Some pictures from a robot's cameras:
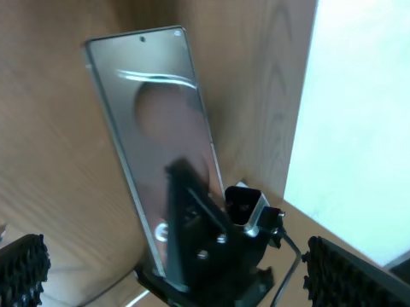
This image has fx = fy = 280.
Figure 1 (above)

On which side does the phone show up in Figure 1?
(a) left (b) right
a
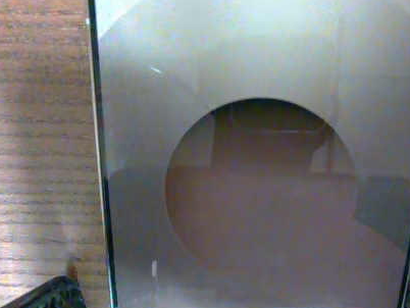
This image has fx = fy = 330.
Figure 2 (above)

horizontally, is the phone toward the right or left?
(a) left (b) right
b
